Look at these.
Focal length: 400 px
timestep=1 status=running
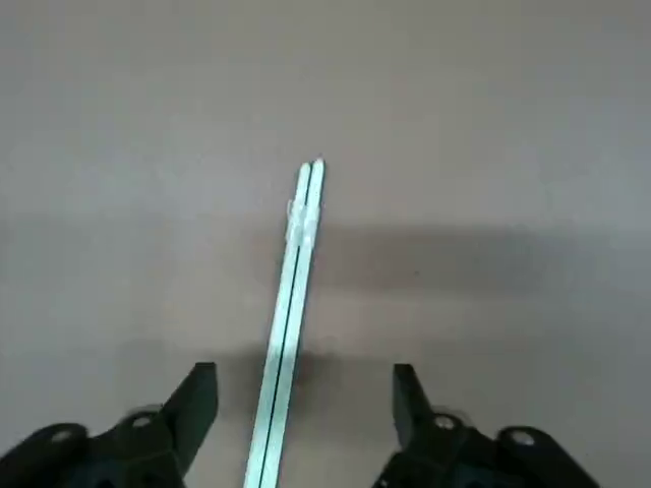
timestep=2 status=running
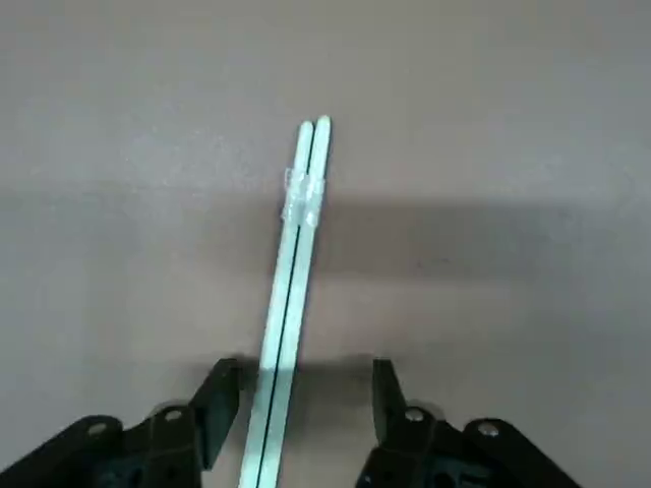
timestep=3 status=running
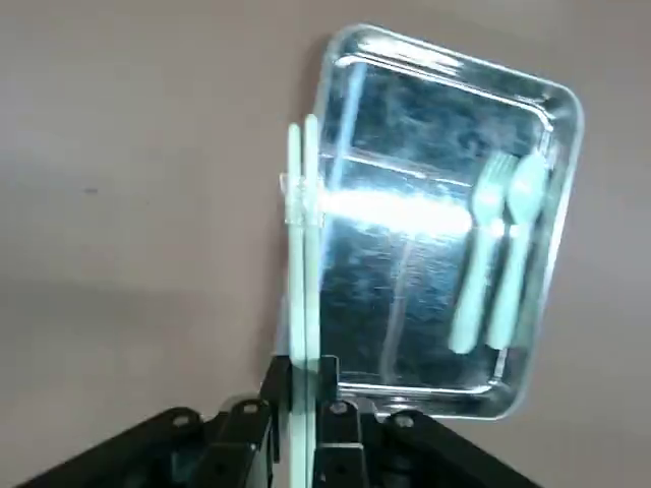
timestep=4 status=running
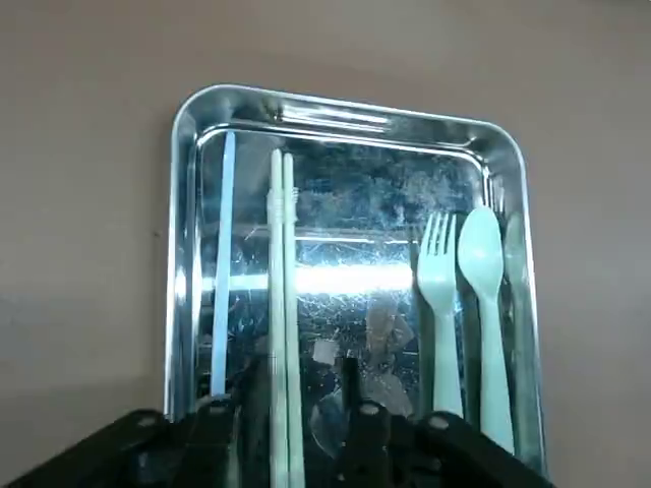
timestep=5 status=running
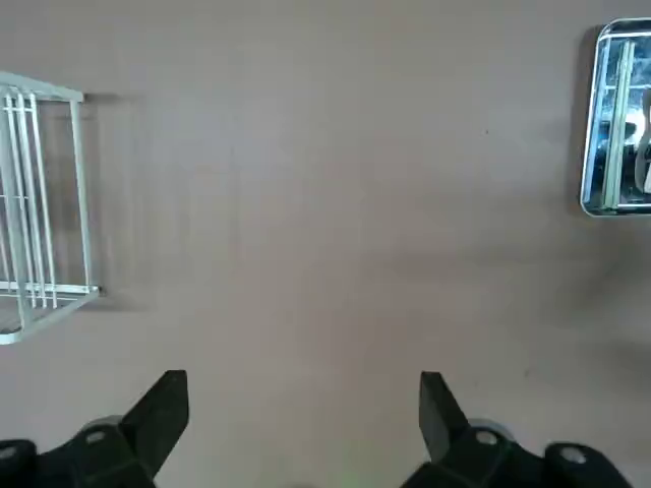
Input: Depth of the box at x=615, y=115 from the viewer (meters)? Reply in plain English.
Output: Approximately 0.560 m.
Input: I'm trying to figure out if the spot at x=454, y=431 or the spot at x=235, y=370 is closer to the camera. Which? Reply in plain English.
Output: Pretty sure it's the spot at x=454, y=431.
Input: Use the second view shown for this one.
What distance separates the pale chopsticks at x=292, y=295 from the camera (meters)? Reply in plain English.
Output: The depth is 0.149 m.
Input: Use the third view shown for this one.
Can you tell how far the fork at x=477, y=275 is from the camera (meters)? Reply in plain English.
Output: 0.315 m from the camera.
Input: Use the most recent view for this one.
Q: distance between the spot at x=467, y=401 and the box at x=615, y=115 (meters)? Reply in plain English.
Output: About 0.490 m, straight-line.
